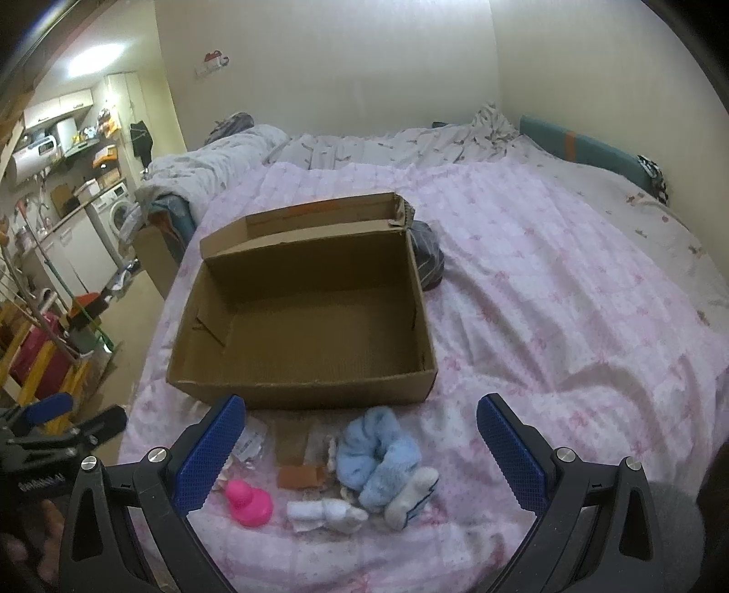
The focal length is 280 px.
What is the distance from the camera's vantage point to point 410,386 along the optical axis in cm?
25.4

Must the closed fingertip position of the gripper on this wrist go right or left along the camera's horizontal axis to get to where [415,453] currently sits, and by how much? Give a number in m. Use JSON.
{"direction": "right", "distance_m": 0.044}

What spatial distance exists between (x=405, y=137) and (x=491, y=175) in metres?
0.64

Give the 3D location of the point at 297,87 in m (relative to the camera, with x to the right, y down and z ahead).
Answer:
(-0.381, -1.342, 1.207)

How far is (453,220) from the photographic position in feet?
1.85

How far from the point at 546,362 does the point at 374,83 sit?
1.71m

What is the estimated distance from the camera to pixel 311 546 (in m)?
0.19

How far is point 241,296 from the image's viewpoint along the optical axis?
0.41 m

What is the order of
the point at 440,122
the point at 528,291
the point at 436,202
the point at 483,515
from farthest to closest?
the point at 440,122 → the point at 436,202 → the point at 528,291 → the point at 483,515

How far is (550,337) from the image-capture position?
1.016ft

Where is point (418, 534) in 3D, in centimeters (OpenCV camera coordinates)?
(5.1, 19.6, 19.4)

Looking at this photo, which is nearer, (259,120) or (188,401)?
(188,401)

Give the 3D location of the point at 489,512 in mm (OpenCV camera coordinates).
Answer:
(120, 184, 196)

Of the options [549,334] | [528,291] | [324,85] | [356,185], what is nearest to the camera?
[549,334]

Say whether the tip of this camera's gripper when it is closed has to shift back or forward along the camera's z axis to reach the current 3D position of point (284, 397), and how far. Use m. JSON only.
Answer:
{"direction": "forward", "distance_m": 0.134}

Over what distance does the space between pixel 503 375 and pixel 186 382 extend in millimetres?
363

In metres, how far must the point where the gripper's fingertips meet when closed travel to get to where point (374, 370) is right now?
0.21

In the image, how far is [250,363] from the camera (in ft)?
1.18

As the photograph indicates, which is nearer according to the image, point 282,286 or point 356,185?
point 282,286

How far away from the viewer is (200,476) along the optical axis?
6.7 centimetres

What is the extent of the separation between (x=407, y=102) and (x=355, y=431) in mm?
1776

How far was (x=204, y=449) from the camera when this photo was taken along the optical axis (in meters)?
0.07

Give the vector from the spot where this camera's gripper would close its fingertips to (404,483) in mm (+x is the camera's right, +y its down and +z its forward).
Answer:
(33, 98, 68)

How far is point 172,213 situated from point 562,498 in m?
0.74

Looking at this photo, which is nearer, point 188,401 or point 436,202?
point 188,401

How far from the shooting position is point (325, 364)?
349mm

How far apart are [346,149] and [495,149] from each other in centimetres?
73.5
